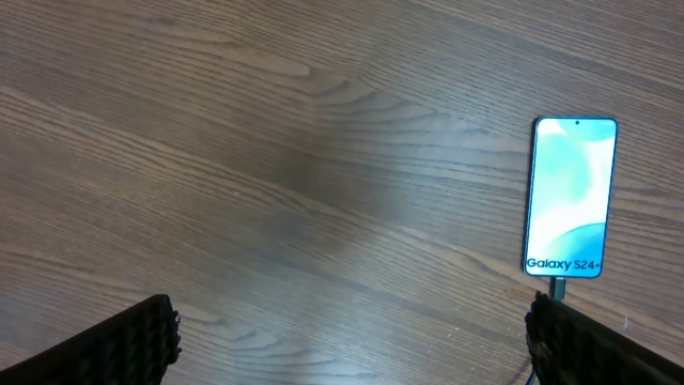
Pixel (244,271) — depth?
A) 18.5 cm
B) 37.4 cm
B
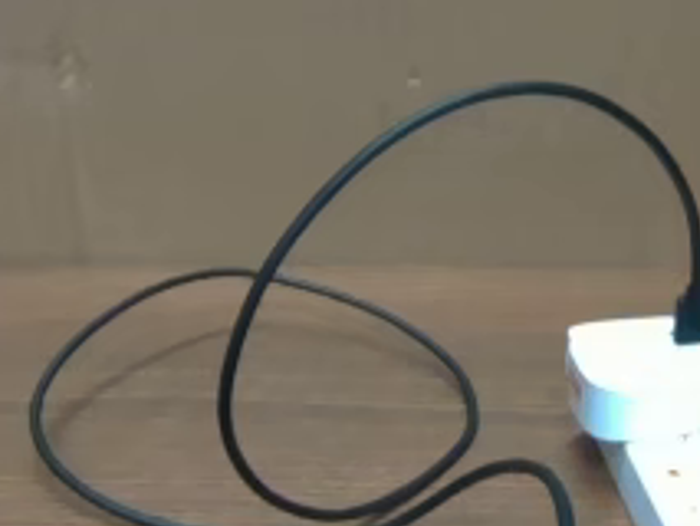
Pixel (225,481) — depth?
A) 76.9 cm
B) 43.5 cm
B
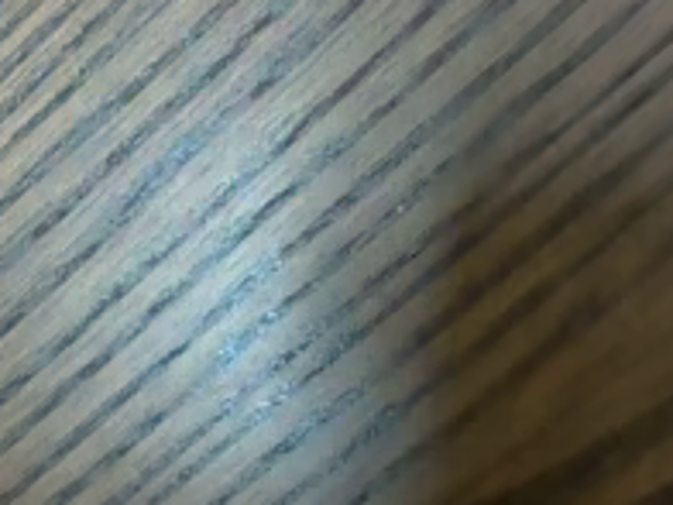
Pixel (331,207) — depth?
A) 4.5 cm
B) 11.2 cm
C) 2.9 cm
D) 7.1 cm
B
